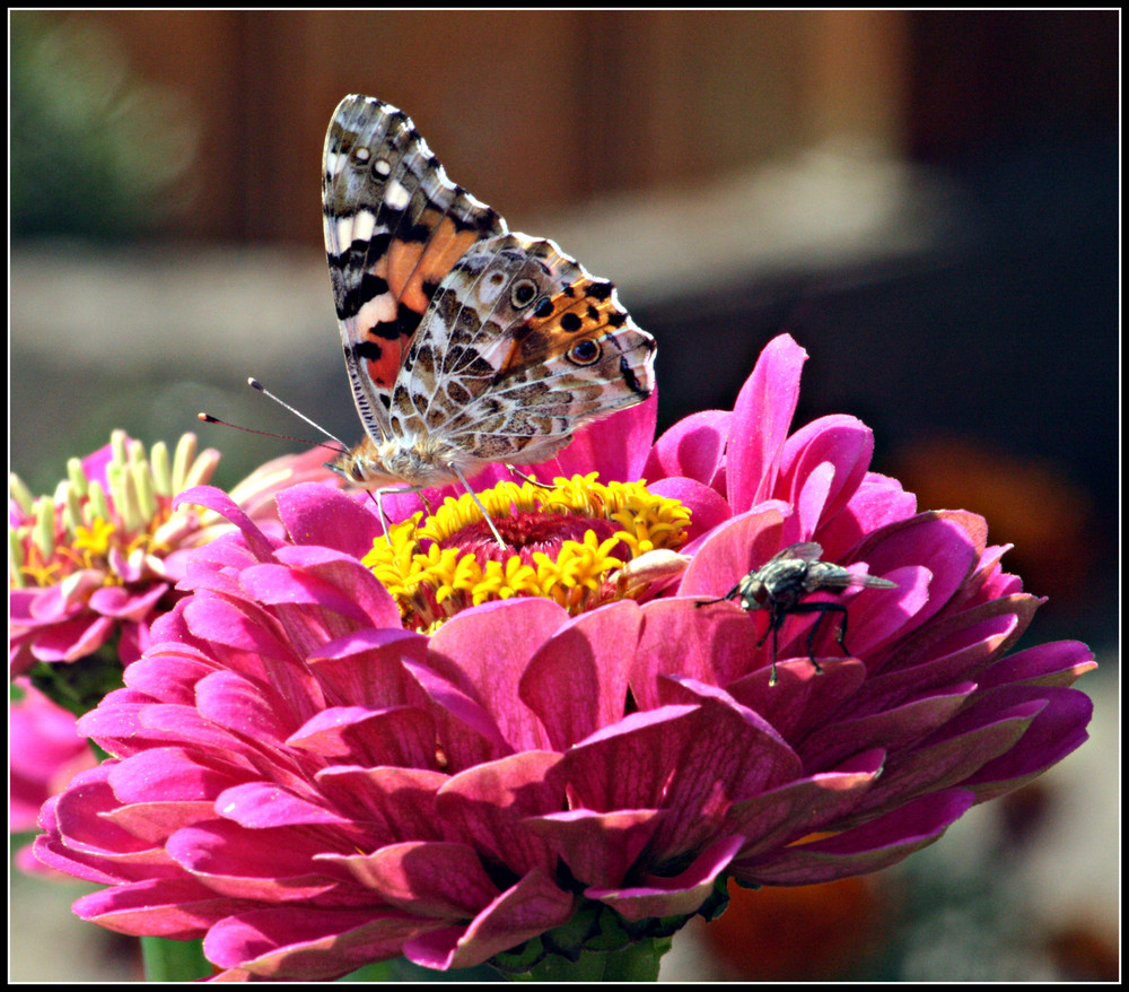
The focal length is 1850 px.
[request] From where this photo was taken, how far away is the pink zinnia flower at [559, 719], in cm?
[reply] Roughly 13.9 cm from the viewpoint.
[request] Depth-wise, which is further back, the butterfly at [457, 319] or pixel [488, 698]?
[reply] I think the butterfly at [457, 319].
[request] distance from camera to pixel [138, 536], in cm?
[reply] About 20.7 cm.
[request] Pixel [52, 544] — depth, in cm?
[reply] Looks like 20.6 cm.
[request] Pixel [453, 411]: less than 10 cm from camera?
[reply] No
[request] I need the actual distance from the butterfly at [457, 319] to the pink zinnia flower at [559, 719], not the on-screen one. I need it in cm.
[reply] Straight line: 5.6 cm.
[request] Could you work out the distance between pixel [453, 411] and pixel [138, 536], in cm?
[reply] Straight line: 4.4 cm.
